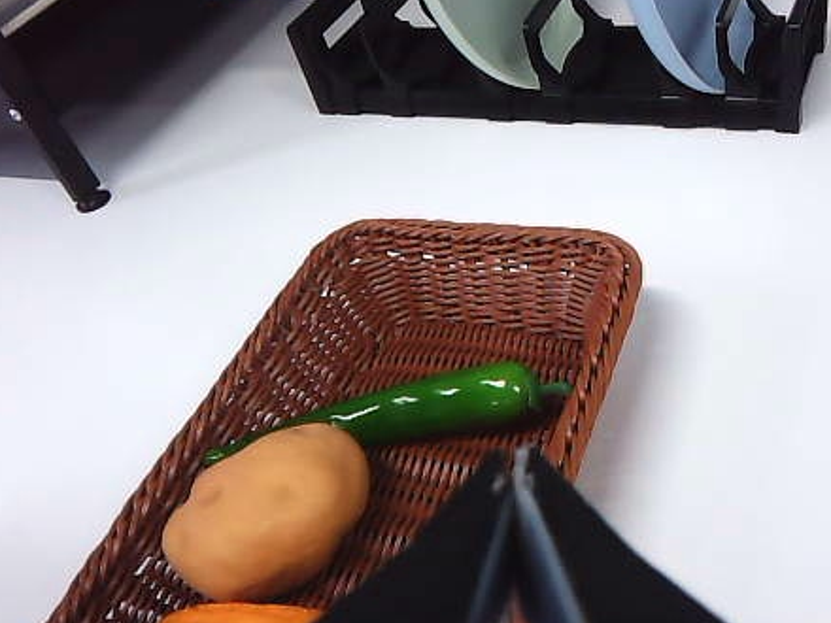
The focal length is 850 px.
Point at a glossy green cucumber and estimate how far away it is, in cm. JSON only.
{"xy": [403, 408], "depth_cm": 41.9}
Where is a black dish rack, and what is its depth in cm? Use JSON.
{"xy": [605, 61], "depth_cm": 67.5}
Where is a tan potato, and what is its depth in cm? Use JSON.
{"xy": [269, 510], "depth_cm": 35.7}
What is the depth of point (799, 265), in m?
0.50
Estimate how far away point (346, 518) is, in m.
0.37
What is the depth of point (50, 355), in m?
0.57
